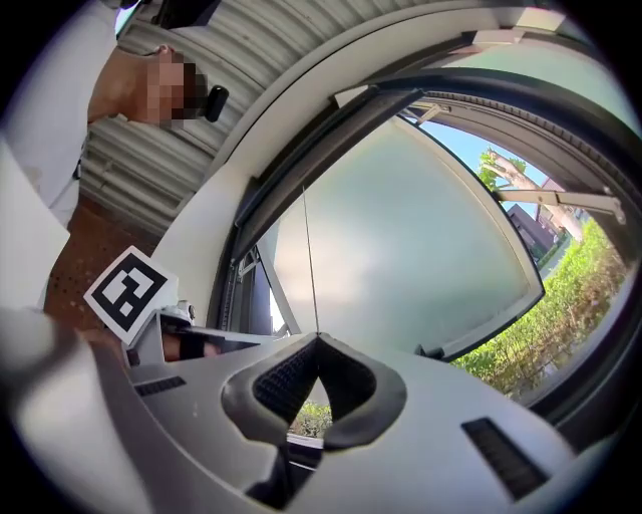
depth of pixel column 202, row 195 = 65.2 cm
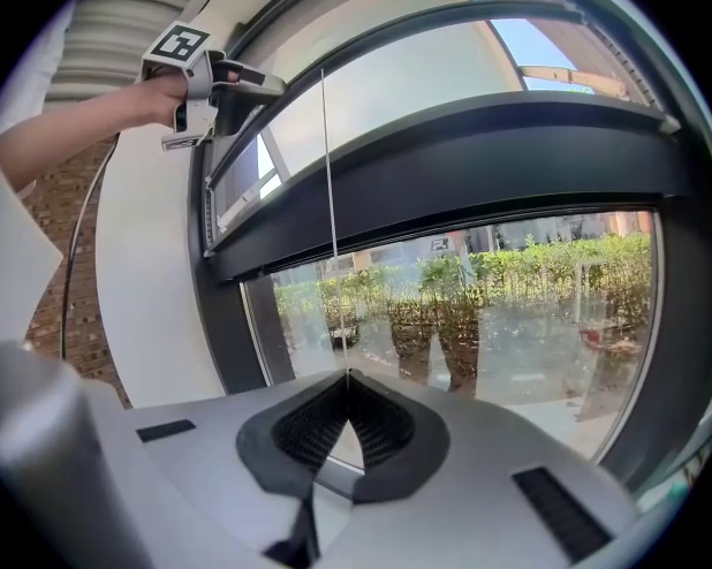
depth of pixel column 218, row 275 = 35.8 cm
